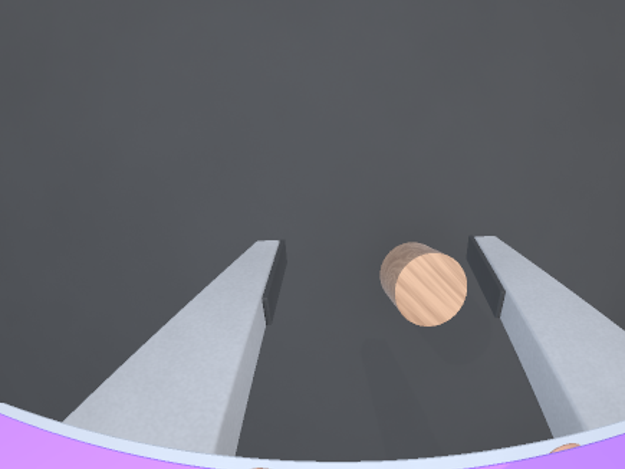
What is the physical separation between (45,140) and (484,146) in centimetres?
19.2

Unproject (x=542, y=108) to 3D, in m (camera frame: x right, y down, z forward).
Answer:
(0.101, -0.055, 0.149)

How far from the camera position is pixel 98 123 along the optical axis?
0.486 feet

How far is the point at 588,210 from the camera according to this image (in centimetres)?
15.4

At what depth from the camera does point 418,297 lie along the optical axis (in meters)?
0.129

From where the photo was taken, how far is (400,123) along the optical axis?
15.0cm

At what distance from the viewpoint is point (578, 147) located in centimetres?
15.1

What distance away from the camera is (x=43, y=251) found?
0.154 m

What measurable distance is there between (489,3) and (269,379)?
0.189 metres

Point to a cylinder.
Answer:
(423, 284)

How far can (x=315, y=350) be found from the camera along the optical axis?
15.9 centimetres

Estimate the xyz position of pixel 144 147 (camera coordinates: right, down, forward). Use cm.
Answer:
(-6.9, -3.4, 15.0)

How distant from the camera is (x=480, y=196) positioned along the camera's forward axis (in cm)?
15.3
